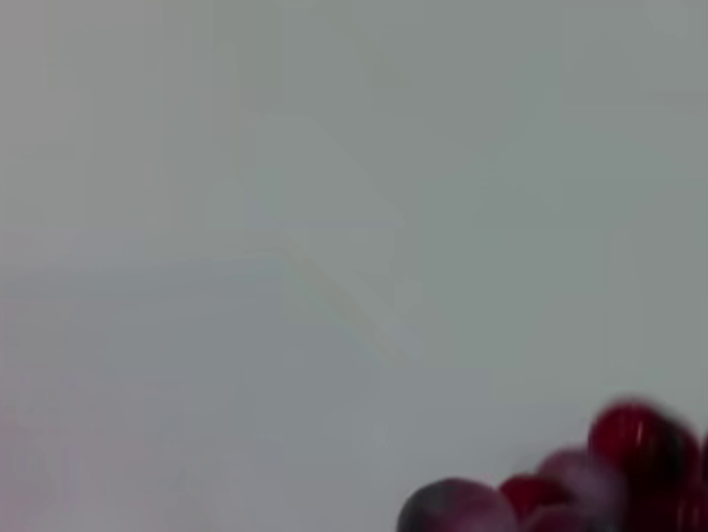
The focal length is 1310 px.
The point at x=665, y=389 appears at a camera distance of 316 millimeters.
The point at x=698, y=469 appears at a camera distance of 281 millimeters.
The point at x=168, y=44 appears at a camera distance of 399 millimeters.
